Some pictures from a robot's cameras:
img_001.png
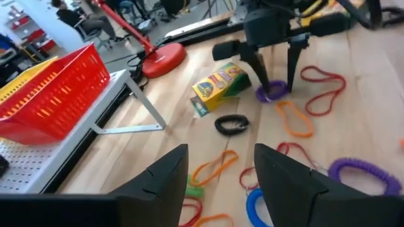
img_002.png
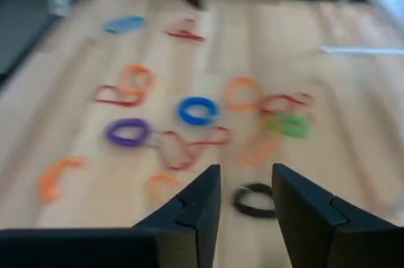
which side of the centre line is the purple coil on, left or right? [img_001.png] right
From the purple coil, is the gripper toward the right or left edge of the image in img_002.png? right
